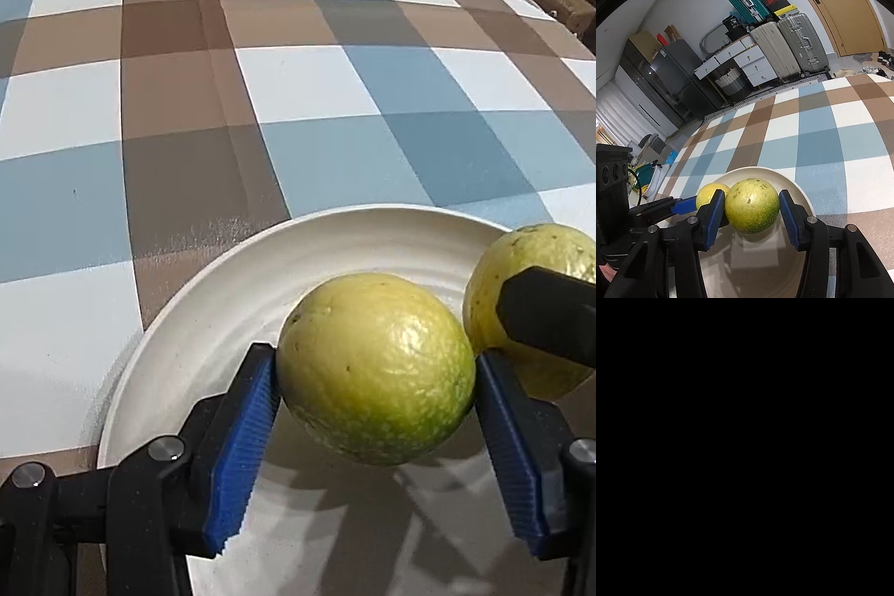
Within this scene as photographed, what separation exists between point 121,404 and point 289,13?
0.945ft

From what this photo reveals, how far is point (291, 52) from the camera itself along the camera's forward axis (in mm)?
279

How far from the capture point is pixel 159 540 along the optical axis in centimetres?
6.2

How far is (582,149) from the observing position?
11.14 inches

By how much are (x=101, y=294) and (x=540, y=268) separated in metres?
0.16

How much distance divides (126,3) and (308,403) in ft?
1.04

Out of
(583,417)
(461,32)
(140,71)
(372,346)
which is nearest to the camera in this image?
(372,346)

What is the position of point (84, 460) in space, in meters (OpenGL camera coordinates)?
(-0.077, -0.059, -0.154)

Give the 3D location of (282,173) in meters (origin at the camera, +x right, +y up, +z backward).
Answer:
(-0.008, 0.060, -0.228)

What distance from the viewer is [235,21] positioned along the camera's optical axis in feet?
0.94

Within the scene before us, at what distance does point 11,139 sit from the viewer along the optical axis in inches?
8.37

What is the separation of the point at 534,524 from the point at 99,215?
0.20 meters

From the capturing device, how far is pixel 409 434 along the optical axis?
101 millimetres

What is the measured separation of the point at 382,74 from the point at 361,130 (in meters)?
0.06

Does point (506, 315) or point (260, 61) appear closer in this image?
point (506, 315)

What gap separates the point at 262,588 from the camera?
0.14m

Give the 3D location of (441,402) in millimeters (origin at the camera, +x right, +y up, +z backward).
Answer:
(30, -23, -101)

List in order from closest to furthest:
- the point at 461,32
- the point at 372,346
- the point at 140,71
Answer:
the point at 372,346, the point at 140,71, the point at 461,32

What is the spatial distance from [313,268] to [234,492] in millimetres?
114

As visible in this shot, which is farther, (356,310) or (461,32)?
(461,32)

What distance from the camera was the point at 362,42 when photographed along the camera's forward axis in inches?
11.70

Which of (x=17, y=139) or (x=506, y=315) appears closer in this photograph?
(x=506, y=315)

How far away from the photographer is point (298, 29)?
0.29 metres
